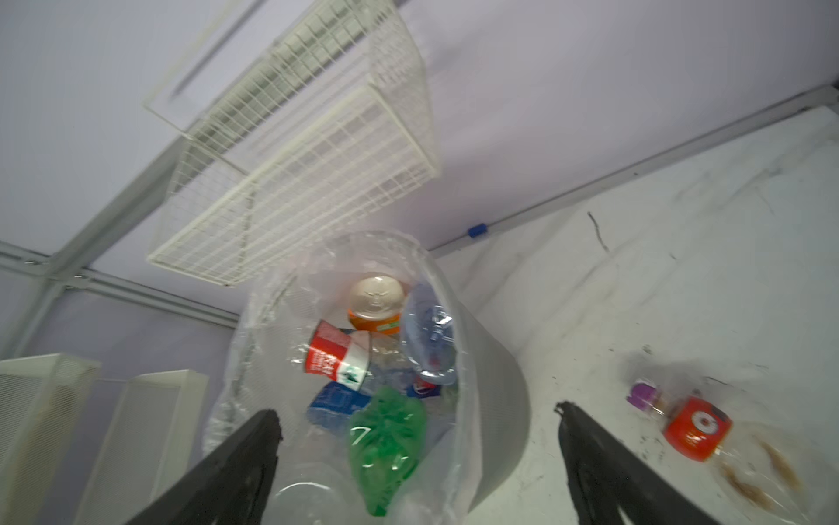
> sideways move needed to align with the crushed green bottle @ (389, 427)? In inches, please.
Roughly 0.7 in left.
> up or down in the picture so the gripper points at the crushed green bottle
Needs to go down.
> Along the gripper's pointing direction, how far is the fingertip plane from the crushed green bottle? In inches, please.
Close to 3.1 in.
